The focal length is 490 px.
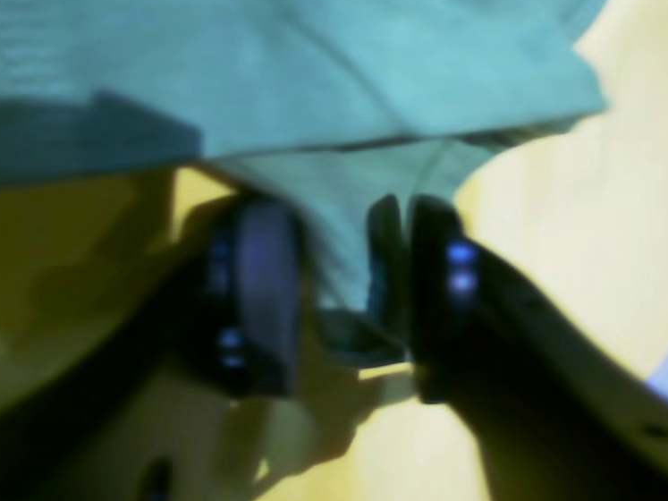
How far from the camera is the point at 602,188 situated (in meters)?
0.179

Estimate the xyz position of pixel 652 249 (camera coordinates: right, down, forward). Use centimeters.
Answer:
(14.5, -0.1, 21.9)

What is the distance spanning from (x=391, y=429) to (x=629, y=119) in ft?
0.456

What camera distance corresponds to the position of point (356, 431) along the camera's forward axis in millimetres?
159

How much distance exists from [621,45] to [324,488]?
0.566 feet

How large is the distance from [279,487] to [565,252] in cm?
13.0

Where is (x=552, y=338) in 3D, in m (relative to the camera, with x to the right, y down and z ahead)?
(0.032, 0.013, 0.071)

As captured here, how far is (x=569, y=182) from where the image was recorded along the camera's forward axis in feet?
0.548

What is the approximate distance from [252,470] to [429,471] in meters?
0.085

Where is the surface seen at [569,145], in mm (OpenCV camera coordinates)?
(77, -34, 157)

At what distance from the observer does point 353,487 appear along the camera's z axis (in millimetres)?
170

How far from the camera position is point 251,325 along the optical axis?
0.278ft

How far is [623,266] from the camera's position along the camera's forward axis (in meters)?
0.210

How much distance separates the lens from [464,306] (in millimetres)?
82

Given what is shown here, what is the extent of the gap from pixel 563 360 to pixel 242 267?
0.169 ft

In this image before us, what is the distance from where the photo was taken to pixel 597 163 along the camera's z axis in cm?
17.2

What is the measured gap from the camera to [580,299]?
201 mm
